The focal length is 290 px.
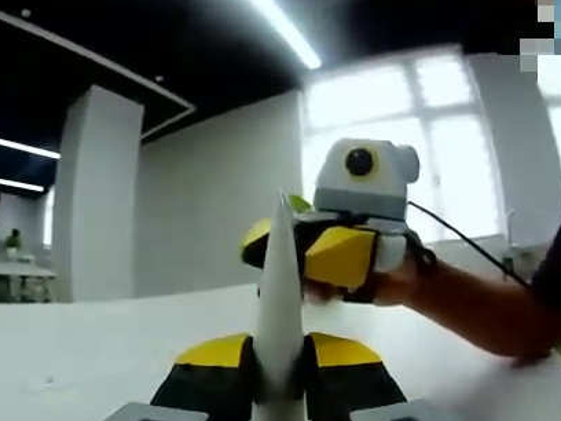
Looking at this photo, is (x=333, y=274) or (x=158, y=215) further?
(x=158, y=215)

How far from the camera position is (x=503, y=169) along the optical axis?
1.855 m

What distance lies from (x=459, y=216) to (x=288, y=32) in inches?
79.40

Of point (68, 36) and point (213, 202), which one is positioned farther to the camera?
point (213, 202)

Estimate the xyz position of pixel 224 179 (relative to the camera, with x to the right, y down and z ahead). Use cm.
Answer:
(-60.6, -33.5, 313.1)

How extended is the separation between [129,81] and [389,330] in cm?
316.7

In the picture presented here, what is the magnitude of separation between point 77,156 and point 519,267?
377.8cm

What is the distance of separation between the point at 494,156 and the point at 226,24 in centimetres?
256.1

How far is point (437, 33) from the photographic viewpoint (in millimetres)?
2194

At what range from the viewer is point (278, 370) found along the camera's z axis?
9.3 centimetres

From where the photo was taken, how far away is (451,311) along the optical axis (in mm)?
241

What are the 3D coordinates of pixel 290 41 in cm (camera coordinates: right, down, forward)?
(9.1, -136.9, 209.5)

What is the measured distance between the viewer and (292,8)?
2118 millimetres

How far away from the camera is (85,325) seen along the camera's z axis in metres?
0.531

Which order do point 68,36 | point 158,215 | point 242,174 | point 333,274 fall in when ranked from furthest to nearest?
point 158,215 → point 242,174 → point 68,36 → point 333,274

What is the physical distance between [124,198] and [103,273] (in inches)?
30.03

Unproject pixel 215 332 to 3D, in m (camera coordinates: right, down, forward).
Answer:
(-0.144, 0.272, 0.599)

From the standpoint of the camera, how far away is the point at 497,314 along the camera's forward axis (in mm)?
227

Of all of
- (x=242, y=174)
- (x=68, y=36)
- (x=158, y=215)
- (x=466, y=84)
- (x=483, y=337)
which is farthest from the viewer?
(x=158, y=215)

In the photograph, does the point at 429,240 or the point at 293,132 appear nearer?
the point at 429,240

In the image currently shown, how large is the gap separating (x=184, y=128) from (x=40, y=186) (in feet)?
11.072

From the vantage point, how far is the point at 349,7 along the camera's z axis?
6.974 ft

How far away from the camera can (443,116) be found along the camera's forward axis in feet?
7.228
